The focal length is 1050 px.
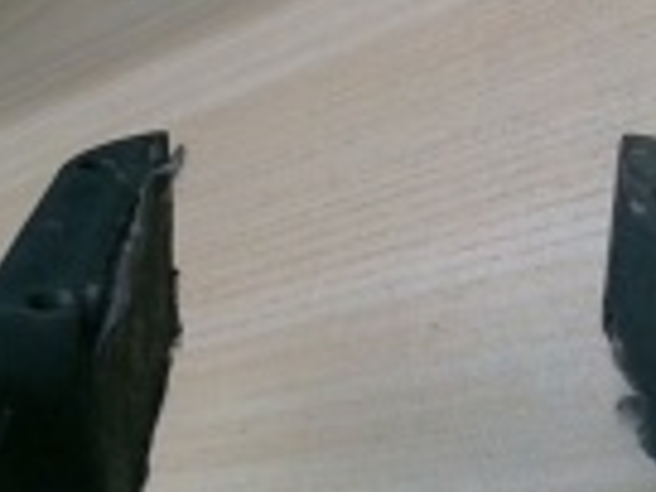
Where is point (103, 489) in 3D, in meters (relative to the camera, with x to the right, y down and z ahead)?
(-0.016, 0.017, 0.076)

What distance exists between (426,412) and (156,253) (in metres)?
0.053

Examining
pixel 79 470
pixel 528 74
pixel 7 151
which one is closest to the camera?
pixel 79 470

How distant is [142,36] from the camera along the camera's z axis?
0.763 ft

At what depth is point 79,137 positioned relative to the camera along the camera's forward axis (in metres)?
0.227

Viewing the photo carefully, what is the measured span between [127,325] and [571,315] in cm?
6.4

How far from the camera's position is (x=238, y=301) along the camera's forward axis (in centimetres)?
16.8

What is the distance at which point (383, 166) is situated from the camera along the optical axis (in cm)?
16.2

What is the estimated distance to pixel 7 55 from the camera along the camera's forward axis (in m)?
0.277

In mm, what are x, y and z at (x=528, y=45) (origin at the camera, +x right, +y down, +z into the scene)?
(30, -30, 154)

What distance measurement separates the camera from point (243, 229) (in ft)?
0.578

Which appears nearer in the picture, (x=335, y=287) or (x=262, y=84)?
(x=335, y=287)

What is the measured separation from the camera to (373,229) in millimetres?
156

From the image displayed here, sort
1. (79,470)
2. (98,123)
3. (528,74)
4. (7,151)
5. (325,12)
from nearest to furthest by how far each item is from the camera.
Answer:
(79,470)
(528,74)
(325,12)
(98,123)
(7,151)

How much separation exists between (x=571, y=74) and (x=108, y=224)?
0.083 metres

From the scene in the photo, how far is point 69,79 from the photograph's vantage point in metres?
0.245

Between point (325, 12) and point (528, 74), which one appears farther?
point (325, 12)

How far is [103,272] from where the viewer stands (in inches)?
3.08

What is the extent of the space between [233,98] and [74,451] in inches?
5.08

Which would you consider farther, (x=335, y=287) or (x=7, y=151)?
(x=7, y=151)

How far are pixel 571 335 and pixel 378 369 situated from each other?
0.028 meters

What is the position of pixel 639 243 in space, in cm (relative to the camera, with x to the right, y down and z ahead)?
(2.7, 0.0, 9.3)

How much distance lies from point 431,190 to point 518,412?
0.039 m
